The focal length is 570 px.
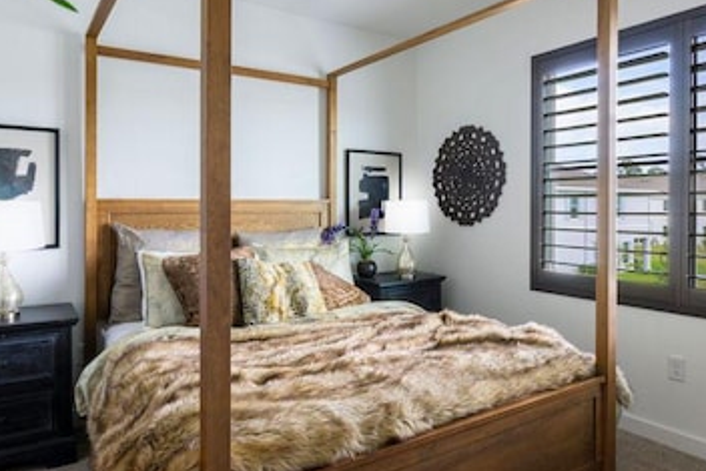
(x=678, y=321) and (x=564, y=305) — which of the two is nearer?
(x=678, y=321)

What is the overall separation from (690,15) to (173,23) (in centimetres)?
300

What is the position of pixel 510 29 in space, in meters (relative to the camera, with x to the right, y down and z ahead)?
(1.10, -1.45, 3.84)

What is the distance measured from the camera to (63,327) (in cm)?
285

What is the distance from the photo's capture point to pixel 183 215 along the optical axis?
3600 mm

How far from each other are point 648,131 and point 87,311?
327 cm

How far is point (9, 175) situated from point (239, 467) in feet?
8.00

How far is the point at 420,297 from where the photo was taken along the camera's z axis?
4077 millimetres

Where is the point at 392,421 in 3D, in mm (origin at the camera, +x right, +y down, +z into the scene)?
(122, 560, 1742)

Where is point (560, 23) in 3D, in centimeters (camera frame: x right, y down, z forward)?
(133, -136, 349)

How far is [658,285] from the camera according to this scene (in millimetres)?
3067

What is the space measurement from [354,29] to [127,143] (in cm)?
195

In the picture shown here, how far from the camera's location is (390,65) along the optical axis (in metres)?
4.54

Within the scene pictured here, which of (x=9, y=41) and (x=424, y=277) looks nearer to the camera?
(x=9, y=41)

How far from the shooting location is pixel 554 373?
2228 millimetres

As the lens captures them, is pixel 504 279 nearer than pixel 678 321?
No

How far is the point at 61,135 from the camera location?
3.25m

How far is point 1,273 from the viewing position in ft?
9.33

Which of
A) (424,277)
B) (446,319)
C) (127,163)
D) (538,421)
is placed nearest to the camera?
(538,421)

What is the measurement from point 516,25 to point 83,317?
3309 millimetres

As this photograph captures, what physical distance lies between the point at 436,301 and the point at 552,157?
1338 mm

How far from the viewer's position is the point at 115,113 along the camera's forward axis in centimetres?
340

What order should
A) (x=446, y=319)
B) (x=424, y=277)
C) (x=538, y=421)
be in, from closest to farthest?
(x=538, y=421)
(x=446, y=319)
(x=424, y=277)
